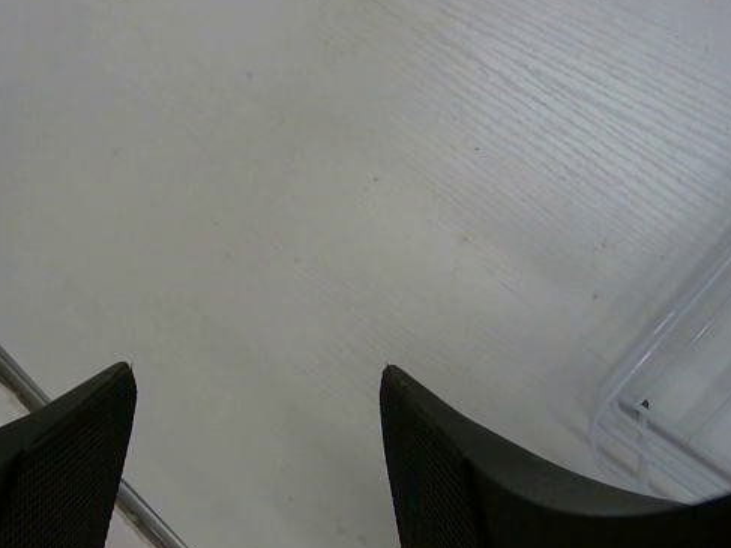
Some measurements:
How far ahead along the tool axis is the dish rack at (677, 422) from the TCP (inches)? 2.7 inches.
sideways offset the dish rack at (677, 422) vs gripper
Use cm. Right: 21.4 centimeters.
